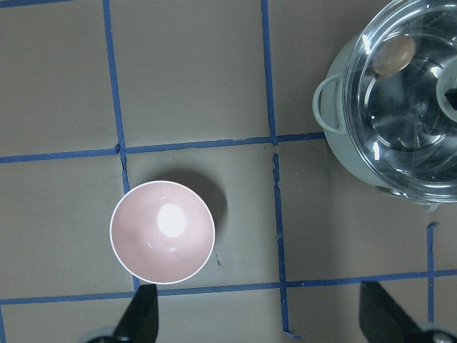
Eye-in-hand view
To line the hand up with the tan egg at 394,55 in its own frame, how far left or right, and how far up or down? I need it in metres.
The sideways and vertical offset from the gripper's axis to the tan egg at 394,55 is 0.197 metres right and 0.178 metres up.
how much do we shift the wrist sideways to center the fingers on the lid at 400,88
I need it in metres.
The left/right gap between the gripper fingers and the lid at 400,88 measures 0.225 metres right.
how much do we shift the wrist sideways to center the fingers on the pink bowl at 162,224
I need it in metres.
The left/right gap between the gripper fingers and the pink bowl at 162,224 measures 0.124 metres left.
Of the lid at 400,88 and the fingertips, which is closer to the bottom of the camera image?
The fingertips are nearer the bottom of the camera image than the lid at 400,88.
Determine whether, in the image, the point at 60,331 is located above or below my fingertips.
In the image, the point at 60,331 is below the fingertips.
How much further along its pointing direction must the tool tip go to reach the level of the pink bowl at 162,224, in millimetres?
Looking down the gripper's axis, the fingertips are behind the pink bowl at 162,224 by 364 millimetres.
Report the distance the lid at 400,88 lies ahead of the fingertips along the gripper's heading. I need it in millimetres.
Only counting the approach direction, the lid at 400,88 is forward of the fingertip plane by 325 millimetres.
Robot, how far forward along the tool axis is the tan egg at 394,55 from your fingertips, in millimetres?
Along the tool axis, the tan egg at 394,55 sits beyond the tool tip by 290 millimetres.
